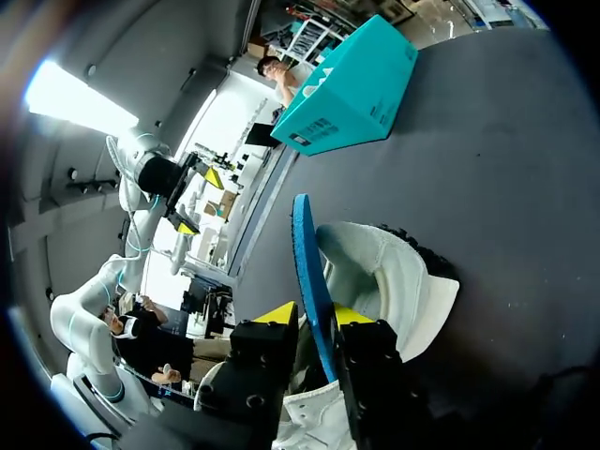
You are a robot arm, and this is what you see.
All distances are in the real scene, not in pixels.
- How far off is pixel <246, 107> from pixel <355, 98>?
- ~483.4 centimetres.
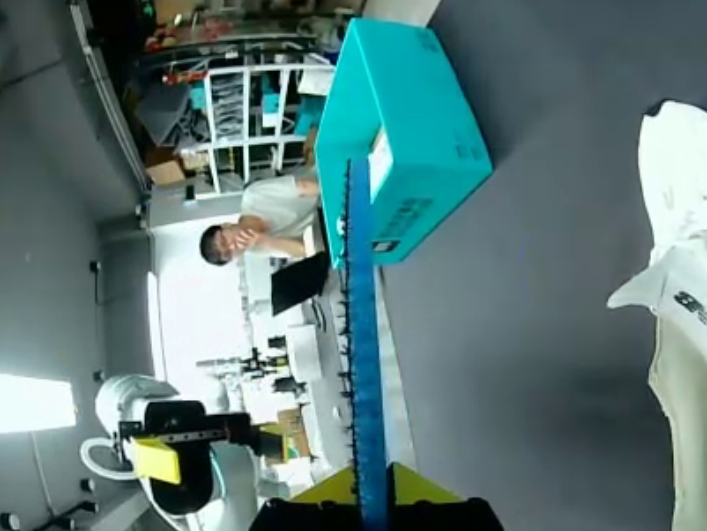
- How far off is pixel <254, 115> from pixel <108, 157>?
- ~180.0 centimetres.
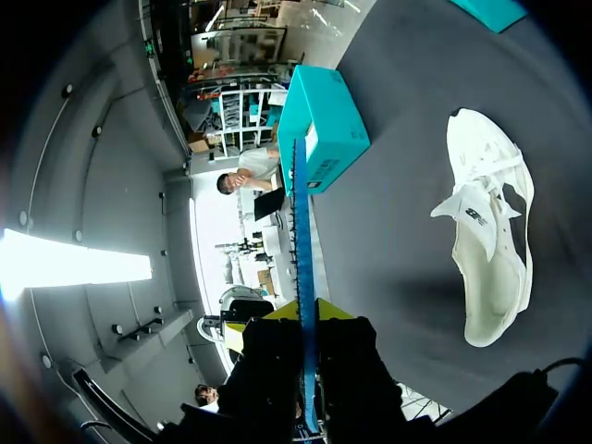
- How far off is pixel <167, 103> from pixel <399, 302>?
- ~447.3 centimetres.
